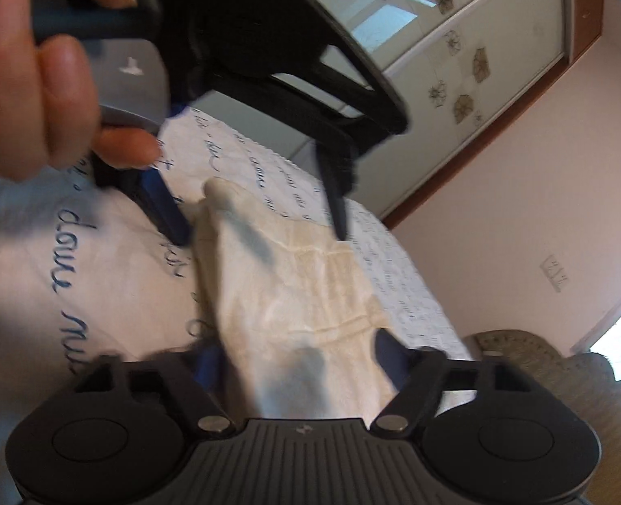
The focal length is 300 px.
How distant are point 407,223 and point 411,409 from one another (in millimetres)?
1717

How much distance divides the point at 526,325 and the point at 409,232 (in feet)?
2.721

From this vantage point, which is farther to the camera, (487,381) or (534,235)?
(534,235)

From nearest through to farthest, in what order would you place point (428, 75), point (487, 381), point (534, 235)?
point (487, 381)
point (428, 75)
point (534, 235)

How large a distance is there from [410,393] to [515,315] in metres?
1.573

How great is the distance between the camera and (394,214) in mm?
1687

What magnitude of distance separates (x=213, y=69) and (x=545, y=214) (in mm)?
1709

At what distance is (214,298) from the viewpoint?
0.149 meters

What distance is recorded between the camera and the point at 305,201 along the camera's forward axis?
405 mm

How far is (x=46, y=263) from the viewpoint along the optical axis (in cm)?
9.1

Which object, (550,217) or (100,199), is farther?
(550,217)

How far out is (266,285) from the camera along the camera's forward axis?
0.588ft

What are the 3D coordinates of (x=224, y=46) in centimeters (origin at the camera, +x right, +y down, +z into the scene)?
(-3.3, -8.1, 9.6)

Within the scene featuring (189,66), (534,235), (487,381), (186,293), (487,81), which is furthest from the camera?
(534,235)

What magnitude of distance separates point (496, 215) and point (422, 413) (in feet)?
5.462

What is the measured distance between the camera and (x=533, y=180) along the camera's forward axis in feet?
4.245

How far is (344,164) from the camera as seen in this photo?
0.430ft

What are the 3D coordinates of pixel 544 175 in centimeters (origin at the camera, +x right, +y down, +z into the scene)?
(127.4, -43.1, 125.9)

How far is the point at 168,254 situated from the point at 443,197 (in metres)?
1.674

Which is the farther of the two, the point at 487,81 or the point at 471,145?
the point at 471,145

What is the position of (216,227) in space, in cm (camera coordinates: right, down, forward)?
(-5.4, -1.5, 16.8)

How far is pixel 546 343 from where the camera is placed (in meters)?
1.106

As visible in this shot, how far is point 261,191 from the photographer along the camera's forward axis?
1.042 ft
